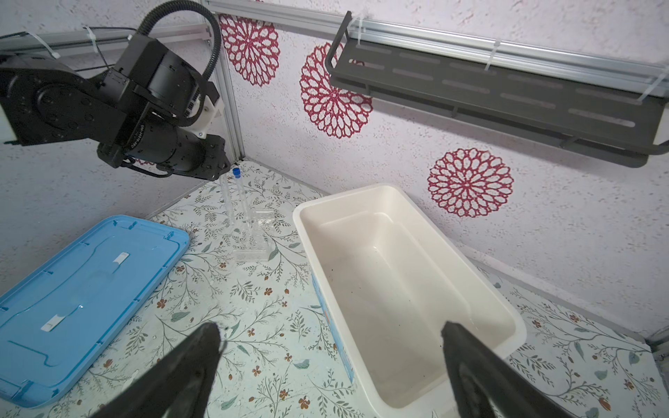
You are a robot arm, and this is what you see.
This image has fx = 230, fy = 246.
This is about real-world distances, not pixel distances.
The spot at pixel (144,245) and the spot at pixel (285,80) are 52.3 cm apart.
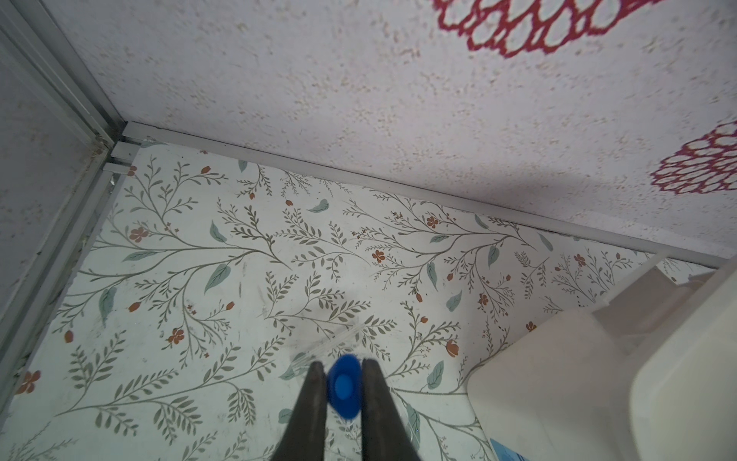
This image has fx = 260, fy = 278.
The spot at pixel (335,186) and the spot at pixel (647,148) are 36.6 cm apart.
